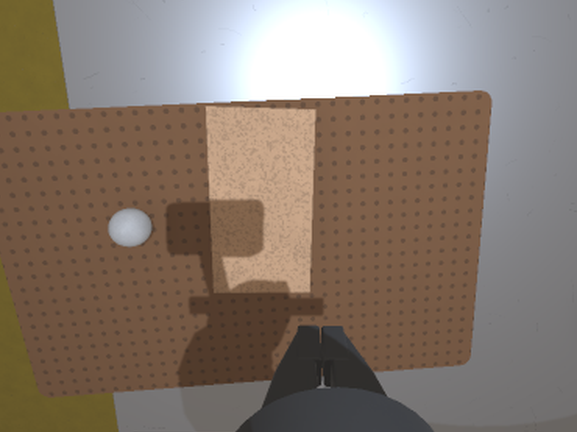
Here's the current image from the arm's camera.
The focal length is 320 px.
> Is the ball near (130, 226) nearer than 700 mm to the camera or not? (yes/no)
yes
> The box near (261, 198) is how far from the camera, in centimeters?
roughly 31.9 cm
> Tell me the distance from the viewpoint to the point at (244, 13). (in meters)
roughly 0.331 m
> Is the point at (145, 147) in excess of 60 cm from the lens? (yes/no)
no
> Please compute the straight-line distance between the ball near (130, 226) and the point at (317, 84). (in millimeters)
roughly 251 mm
